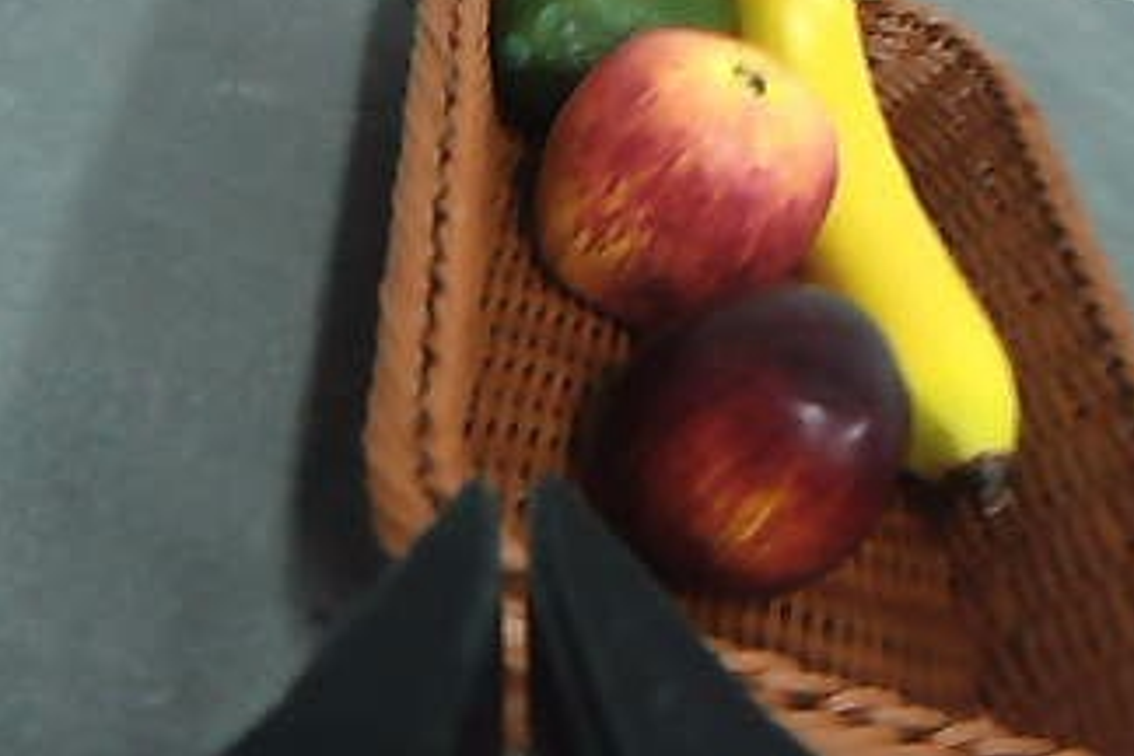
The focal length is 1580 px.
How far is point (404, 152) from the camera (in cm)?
32.9
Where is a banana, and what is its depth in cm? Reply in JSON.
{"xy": [862, 162], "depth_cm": 42.6}
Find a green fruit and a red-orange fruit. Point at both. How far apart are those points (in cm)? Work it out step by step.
Green fruit: pixel (600, 12), depth ≈ 42.0 cm
Red-orange fruit: pixel (680, 169), depth ≈ 36.1 cm
Gap in the image plane ≈ 4.4 cm
Depth gap = 42.0 - 36.1 = 5.9 cm
Total distance = √(gap in the image plane² + depth gap²) = √(4.4² + 5.9²) = 7.4 cm
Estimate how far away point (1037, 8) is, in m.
0.757
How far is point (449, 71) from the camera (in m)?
0.355
